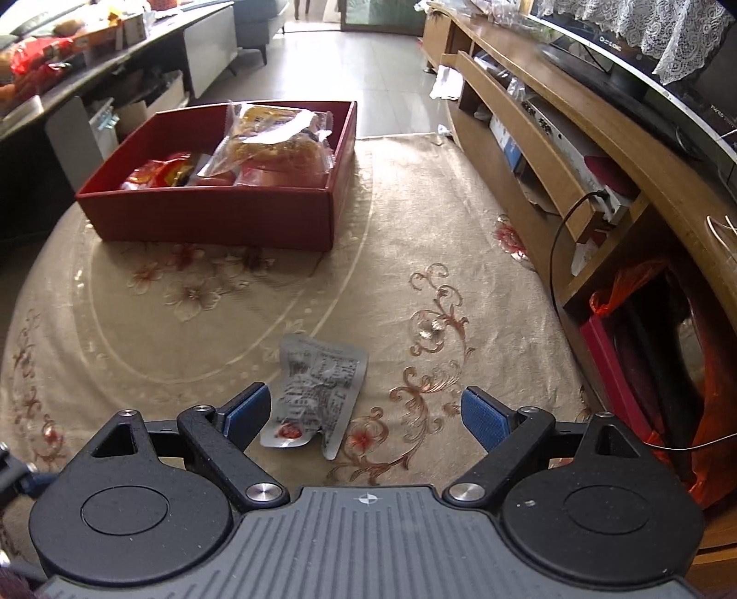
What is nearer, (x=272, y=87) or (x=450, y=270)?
(x=450, y=270)

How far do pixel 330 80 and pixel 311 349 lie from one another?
4.577 feet

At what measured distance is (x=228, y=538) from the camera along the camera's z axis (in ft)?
0.141

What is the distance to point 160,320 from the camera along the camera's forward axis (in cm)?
25.7

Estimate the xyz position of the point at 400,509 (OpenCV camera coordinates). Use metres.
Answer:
(0.006, 0.034, 0.053)

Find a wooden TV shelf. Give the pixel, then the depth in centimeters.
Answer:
(550, 156), 39.9 centimeters

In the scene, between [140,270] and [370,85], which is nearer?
[140,270]

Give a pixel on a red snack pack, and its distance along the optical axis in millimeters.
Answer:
(156, 173), 293 millimeters

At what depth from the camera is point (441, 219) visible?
33.0cm

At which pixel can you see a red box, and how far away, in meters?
(216, 216), 0.269 meters

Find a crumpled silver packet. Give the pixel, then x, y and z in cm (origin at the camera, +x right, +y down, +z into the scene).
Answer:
[318, 390], at (-3.3, 5.1, 22.2)

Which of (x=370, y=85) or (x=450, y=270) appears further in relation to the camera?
(x=370, y=85)

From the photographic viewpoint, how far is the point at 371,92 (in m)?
1.147

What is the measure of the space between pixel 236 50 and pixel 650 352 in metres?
1.790

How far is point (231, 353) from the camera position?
0.248 meters

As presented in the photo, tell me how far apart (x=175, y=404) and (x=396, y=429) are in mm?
164

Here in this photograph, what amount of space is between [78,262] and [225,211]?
210mm

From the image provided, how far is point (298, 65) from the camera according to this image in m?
1.330

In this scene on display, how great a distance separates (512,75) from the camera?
57.4cm

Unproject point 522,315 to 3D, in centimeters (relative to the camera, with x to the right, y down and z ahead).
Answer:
(13.4, 0.3, 27.7)

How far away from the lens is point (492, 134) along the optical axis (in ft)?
2.504

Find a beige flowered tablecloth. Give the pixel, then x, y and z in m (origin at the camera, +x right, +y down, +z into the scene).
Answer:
(460, 221), at (0.094, -0.092, 0.332)
